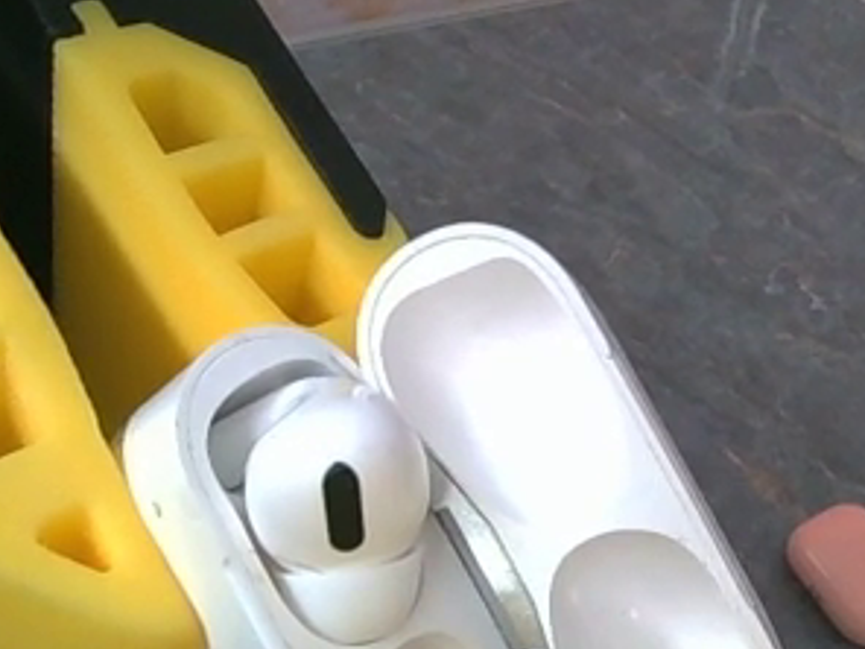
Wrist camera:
**Which do you think is wider in real life, the pink case @ column 860, row 574 or the seated earbud?
A) the seated earbud B) the pink case**
B) the pink case

**The charging case @ column 521, row 375 doesn't move. Which direction in the frame, up or down, does the pink case @ column 860, row 574 have to travel to reach it?
A) down B) up**
B) up

**Which way across the photo must the seated earbud be dragged so that it reaches the charging case @ column 521, row 375? Pick right or left.
A) left B) right**
B) right

**The pink case @ column 860, row 574 is the destination. Which way should the seated earbud be pushed: left or right?
A) right B) left**
A) right

**Okay, so there's the pink case @ column 860, row 574. Is the seated earbud farther from the camera than that, or closer?
A) farther B) closer**
B) closer

